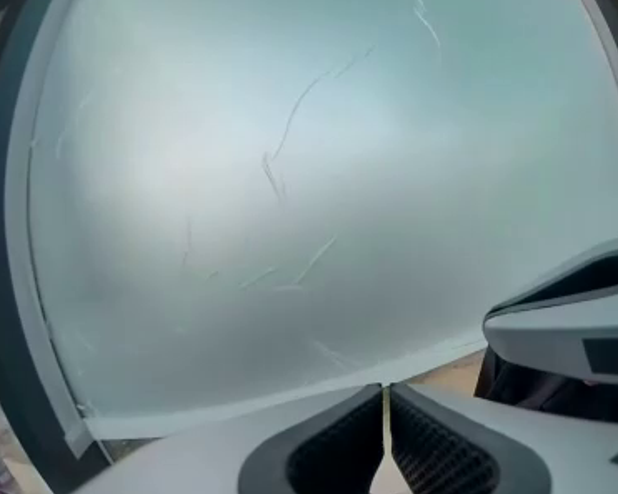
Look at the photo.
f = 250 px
camera range to the spot at pixel column 488, row 198 (m): 0.378
sensor-to-spot at pixel column 383, row 260 distance (m): 0.374
line length the spot at pixel column 309, row 300 to the spot at pixel column 452, row 396 (m): 0.300
the spot at pixel column 309, row 300 depth beyond the spot at pixel column 452, row 396 (m): 0.294
the spot at pixel column 592, row 93 camera distance (m): 0.378
the spot at pixel column 427, row 34 distance from viewpoint (m): 0.370
measured depth of the spot at pixel column 367, row 30 (m): 0.369
